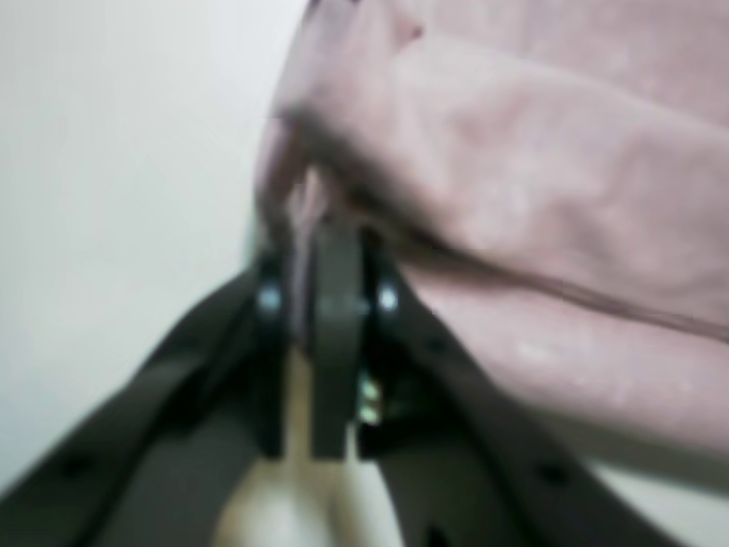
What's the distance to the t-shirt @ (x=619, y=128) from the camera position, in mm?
150 millimetres, roughly.
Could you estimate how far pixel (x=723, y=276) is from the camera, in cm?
Estimated at 15.4 centimetres.
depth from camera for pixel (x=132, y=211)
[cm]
Its depth is about 15.9 centimetres.
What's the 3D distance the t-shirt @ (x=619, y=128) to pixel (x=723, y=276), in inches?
Roughly 1.9 inches in a straight line.
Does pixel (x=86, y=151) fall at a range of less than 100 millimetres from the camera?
Nope
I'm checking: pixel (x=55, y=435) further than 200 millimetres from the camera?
Nope
